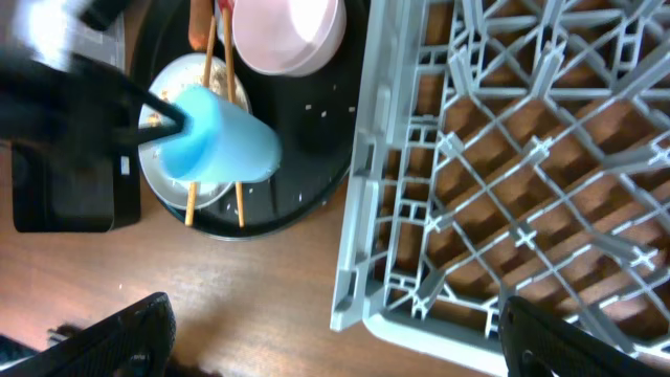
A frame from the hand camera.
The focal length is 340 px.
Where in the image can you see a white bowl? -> (288, 30)
